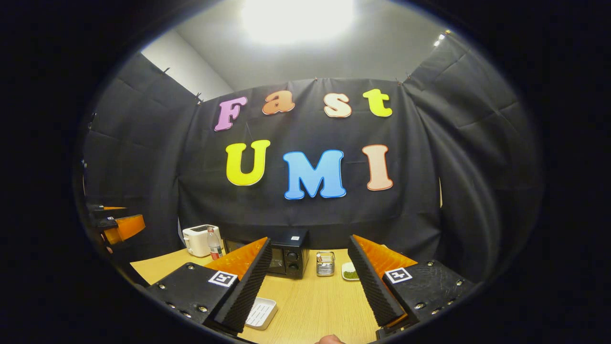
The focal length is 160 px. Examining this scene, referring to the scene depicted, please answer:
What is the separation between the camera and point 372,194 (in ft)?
2.688

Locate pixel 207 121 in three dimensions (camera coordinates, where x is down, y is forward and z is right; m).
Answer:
(-0.536, 1.074, -0.873)

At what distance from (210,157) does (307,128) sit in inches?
30.18

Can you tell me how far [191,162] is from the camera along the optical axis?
1.017 metres

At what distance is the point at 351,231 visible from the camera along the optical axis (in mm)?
799

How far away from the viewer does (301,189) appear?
89.0 cm

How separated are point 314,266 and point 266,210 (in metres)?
0.479

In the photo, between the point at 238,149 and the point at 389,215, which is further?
the point at 238,149

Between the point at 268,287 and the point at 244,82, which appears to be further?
the point at 244,82

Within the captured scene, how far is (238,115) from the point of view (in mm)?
1052

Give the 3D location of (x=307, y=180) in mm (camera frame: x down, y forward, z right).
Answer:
(35, 889, -1)

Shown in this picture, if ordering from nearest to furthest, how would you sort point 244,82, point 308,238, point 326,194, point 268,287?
point 268,287 < point 308,238 < point 326,194 < point 244,82

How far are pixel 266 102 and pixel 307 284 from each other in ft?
4.243

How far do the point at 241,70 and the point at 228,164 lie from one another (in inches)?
82.53

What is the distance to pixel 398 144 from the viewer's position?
0.853 meters

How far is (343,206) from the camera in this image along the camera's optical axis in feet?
2.743

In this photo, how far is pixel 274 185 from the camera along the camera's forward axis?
0.919m

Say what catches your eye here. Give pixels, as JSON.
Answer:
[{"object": "white ribbed tray", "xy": [261, 313]}, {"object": "wire basket", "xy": [325, 263]}]
